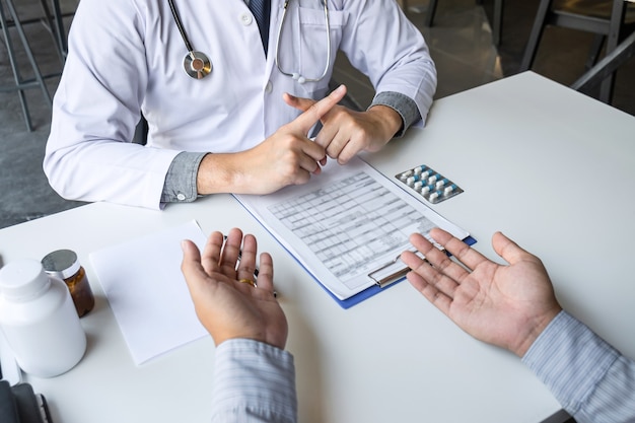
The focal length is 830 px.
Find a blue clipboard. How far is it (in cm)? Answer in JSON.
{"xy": [358, 295], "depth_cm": 110.2}
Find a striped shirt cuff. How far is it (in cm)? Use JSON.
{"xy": [570, 360], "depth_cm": 100.0}
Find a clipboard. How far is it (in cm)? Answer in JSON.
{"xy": [346, 228], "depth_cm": 121.6}
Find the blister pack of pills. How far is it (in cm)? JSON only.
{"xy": [429, 184], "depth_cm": 131.0}
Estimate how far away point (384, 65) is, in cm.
166.3
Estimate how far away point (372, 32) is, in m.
1.630
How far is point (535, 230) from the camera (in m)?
1.217
